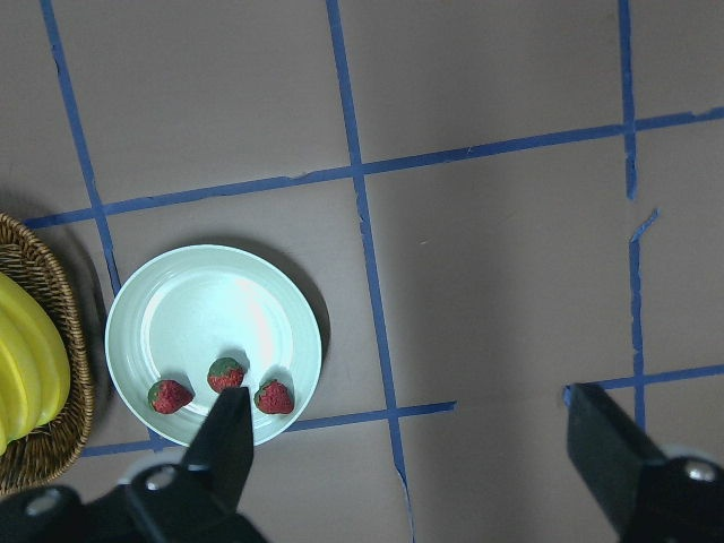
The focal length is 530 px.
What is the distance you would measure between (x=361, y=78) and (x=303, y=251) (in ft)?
0.52

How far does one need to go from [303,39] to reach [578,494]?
0.50 meters

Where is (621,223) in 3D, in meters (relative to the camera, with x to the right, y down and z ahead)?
(0.223, -0.041, 0.471)

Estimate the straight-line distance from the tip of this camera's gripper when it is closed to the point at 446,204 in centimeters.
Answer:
33.0

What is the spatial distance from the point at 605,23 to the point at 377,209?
24.5cm

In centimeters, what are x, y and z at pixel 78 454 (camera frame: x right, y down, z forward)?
(-26.9, 16.9, 48.4)

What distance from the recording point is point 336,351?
501 millimetres

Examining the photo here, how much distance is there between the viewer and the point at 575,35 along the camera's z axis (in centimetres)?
43.9

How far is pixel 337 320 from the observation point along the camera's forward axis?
1.622ft

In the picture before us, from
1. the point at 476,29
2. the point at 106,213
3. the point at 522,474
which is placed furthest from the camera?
the point at 522,474

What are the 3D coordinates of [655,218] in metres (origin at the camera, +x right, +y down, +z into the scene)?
(0.253, -0.045, 0.470)

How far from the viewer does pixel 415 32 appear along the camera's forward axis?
1.446 feet

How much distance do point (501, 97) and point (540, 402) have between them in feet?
0.93

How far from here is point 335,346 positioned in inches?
19.66

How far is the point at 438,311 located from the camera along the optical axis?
1.610 feet

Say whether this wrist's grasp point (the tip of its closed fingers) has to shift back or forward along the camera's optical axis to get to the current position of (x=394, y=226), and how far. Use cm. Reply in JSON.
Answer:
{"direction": "forward", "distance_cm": 31.6}

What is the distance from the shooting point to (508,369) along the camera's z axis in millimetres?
501

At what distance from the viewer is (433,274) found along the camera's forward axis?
48.3 cm

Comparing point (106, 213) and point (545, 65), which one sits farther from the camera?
point (106, 213)

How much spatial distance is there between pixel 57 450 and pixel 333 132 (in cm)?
39.6

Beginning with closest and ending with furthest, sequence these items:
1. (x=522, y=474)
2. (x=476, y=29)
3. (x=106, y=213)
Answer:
(x=476, y=29) < (x=106, y=213) < (x=522, y=474)

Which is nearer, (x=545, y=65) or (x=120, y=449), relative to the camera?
(x=545, y=65)

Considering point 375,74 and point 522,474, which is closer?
point 375,74

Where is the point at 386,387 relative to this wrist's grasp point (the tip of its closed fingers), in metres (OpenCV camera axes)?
(0.003, 0.074, 0.348)

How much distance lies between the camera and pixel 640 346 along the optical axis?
0.49m

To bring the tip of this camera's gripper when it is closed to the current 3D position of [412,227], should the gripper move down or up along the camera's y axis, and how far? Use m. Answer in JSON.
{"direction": "up", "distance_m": 0.076}

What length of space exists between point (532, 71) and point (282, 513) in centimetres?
48.2
